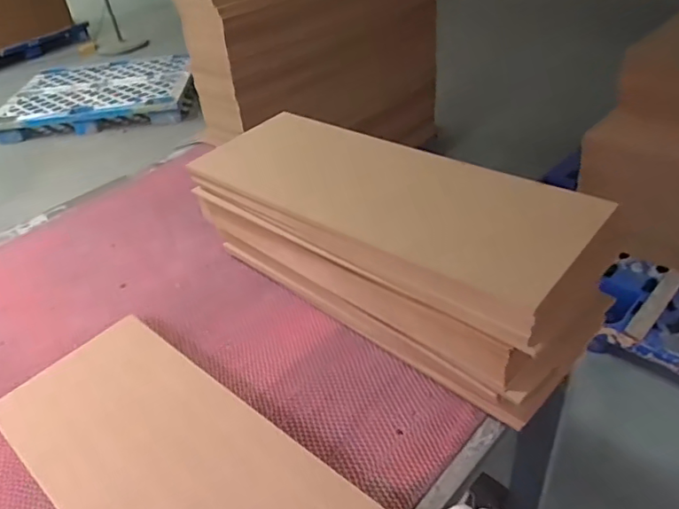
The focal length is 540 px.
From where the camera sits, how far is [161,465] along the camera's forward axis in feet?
1.872

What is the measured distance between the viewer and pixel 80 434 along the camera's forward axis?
2.001 feet

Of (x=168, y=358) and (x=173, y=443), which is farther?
(x=168, y=358)

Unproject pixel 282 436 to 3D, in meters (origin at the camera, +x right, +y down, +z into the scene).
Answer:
(-0.061, 0.195, 0.582)

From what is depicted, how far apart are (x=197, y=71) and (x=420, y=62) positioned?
66.3cm

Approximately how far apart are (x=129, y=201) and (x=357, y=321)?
60.8cm

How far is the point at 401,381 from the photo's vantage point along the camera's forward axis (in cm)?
66.1

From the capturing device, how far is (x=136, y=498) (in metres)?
0.546

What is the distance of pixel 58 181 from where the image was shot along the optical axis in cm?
208.9

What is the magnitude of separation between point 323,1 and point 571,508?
4.824 feet

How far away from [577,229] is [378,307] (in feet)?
0.757

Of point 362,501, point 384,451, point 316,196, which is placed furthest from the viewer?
point 316,196

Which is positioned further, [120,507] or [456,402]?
[456,402]

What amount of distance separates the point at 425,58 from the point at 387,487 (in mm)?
1434

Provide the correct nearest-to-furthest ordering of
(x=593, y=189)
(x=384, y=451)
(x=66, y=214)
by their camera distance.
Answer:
1. (x=384, y=451)
2. (x=66, y=214)
3. (x=593, y=189)

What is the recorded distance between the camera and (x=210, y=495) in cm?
54.4

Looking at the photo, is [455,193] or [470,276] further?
[455,193]

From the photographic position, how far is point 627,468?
4.253 feet

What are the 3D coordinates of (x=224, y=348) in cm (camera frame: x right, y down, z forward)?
(-15.4, 12.6, 72.8)

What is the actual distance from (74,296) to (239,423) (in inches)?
16.28

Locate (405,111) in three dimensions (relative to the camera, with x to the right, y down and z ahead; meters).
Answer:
(0.201, -0.436, 1.656)

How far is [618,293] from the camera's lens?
4.448ft

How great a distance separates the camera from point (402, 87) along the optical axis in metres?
1.634
